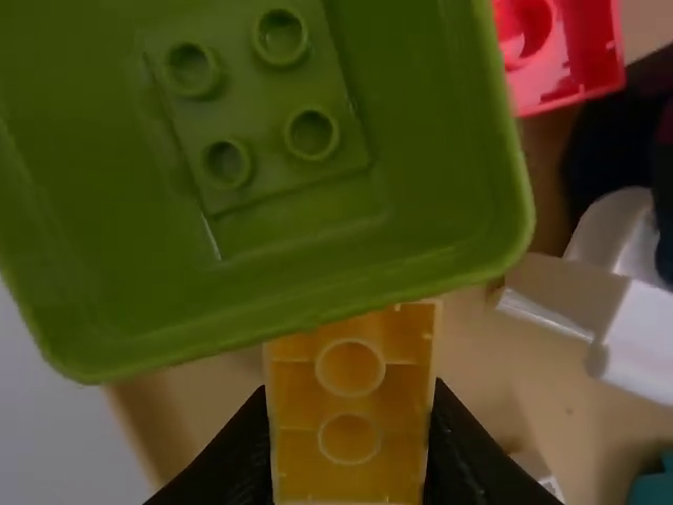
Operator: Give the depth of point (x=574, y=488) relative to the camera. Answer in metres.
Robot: 0.115 metres
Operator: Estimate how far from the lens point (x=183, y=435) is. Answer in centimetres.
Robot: 11.6 centimetres
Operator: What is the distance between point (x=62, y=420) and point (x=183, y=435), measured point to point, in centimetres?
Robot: 3.8 centimetres
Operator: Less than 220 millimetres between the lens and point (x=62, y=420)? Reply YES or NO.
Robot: YES
